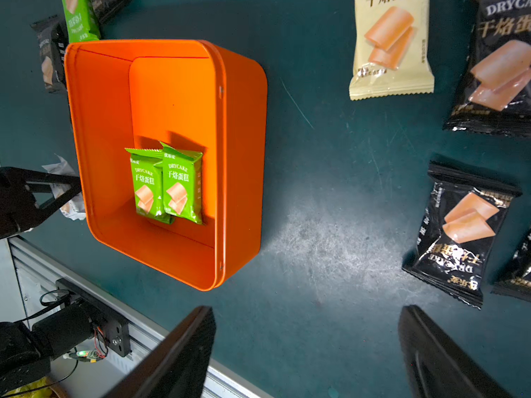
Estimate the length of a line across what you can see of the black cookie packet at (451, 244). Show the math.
Real span: about 7.9 cm
Opposite edges: (437, 287), (476, 175)
Apparent span = sqrt((476 - 437)^2 + (287 - 175)^2) = 119 px
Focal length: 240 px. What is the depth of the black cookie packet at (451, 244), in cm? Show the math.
Depth = focal length * real span / apparent span = 240 * 7.9 / 119 = 15.9 cm
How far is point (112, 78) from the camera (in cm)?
25.6
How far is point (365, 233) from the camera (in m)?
0.201
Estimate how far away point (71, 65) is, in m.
0.223
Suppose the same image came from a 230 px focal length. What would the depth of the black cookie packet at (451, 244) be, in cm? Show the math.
Depth = focal length * real span / apparent span = 230 * 7.9 / 119 = 15.3 cm
